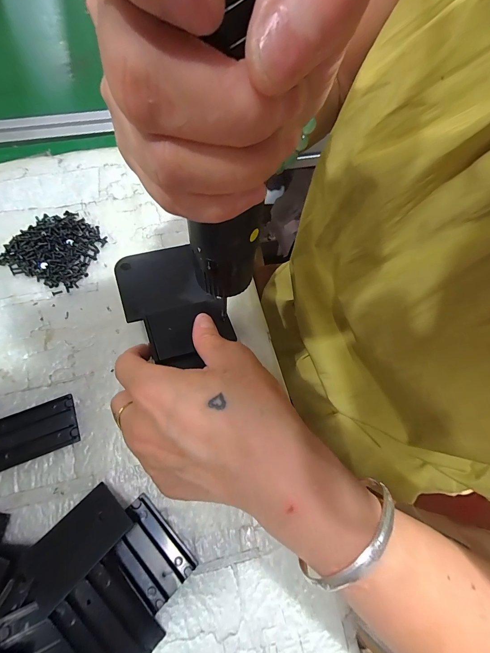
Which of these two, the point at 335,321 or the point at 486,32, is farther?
the point at 335,321

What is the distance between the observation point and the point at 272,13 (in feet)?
0.209

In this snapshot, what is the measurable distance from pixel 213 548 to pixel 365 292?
0.628 feet

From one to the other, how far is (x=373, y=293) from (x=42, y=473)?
9.87 inches

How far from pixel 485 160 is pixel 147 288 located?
0.207 metres

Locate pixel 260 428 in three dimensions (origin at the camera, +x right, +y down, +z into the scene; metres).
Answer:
(0.007, 0.045, 0.126)

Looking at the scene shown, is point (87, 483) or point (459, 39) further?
point (87, 483)

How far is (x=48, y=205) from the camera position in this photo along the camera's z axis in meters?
0.286

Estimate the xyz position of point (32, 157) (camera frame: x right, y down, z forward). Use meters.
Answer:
(-0.227, -0.179, 0.310)

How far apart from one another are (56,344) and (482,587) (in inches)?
11.47

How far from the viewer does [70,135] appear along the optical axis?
13.54 inches

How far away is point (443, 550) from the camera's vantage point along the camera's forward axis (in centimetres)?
13.3

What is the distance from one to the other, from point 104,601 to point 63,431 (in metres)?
0.103

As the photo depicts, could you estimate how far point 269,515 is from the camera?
0.125 metres

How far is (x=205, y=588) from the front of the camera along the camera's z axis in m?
0.170

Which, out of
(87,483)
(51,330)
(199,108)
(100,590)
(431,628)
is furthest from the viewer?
(51,330)

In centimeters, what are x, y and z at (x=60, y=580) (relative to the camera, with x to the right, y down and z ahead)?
(-10.1, 14.0, 15.3)

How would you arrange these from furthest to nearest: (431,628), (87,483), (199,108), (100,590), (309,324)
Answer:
(309,324) → (87,483) → (100,590) → (431,628) → (199,108)

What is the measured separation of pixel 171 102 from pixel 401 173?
4.68 inches

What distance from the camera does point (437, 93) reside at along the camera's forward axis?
134mm

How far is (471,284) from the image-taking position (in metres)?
0.137

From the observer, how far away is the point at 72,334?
0.766ft

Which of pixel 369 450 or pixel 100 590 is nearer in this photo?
pixel 100 590
